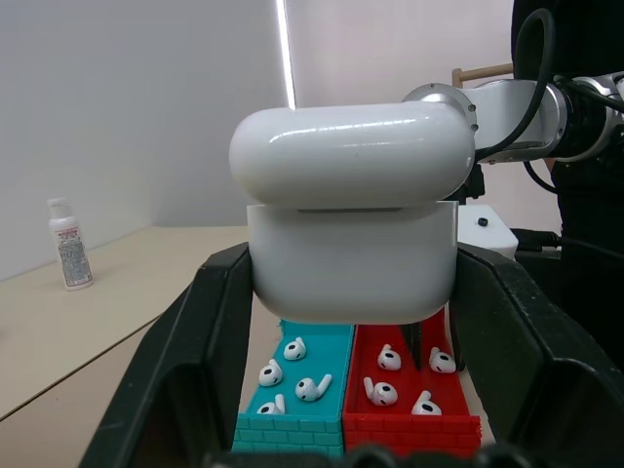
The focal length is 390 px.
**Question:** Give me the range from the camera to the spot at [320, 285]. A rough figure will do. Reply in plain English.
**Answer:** Approximately 90 mm.

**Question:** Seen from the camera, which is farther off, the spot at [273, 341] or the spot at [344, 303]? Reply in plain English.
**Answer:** My answer is the spot at [273, 341].

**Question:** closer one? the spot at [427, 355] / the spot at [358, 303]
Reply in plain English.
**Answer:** Looks like the spot at [358, 303].

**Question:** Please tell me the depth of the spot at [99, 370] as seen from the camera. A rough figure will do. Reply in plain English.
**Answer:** It's 335 mm away.

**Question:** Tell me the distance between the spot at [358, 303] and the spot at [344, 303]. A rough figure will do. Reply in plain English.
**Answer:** They're about 3 mm apart.

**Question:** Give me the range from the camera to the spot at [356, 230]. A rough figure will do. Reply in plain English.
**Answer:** 86 mm, roughly.

